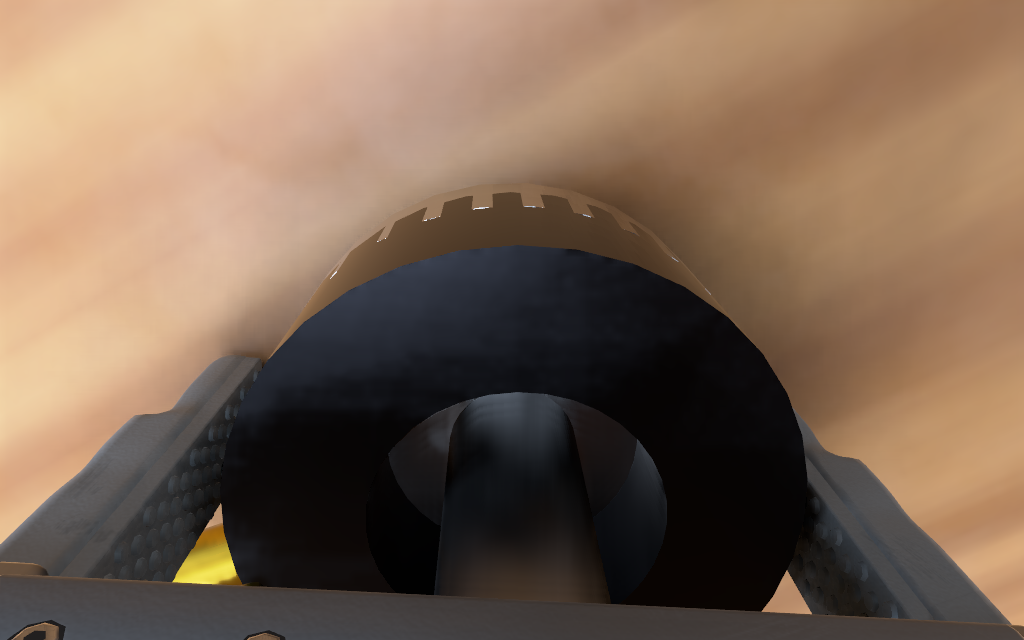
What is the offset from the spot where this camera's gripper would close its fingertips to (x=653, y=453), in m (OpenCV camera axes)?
(0.026, 0.001, -0.049)

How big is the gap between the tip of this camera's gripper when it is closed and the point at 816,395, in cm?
7.6

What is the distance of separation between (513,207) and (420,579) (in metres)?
0.073

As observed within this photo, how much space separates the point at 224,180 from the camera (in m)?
0.142

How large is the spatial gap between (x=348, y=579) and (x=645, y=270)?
0.246 feet

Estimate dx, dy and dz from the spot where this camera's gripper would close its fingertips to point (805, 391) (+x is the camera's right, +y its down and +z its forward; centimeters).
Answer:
(7.3, -0.4, 0.2)

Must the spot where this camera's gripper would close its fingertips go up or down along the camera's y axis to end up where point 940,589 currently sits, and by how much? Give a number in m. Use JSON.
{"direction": "down", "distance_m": 0.018}

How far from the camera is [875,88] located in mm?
139

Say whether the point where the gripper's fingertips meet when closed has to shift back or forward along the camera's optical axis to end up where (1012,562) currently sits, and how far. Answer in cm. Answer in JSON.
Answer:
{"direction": "forward", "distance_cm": 2.4}

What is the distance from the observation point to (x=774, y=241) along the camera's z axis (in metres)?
0.150

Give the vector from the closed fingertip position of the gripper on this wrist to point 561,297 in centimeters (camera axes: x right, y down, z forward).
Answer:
(1.0, -2.5, -6.0)

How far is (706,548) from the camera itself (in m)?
0.121

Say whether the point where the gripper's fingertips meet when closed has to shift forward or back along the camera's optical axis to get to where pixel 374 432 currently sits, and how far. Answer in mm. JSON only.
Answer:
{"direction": "back", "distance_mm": 52}

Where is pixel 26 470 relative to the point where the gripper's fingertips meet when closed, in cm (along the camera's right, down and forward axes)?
(-11.6, 1.5, 0.4)

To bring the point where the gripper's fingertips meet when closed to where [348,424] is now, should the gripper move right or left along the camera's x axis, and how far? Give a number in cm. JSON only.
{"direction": "left", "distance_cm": 2.4}

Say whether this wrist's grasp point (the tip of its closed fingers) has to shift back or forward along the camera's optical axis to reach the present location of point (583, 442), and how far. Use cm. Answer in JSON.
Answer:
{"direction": "back", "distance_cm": 2.0}

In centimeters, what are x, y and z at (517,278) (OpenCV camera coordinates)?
(0.1, -0.6, 10.1)

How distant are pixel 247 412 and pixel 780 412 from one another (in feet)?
0.280

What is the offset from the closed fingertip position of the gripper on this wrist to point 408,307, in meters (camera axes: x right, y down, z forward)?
(-0.013, -0.023, -0.060)

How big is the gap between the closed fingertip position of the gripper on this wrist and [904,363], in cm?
9.6
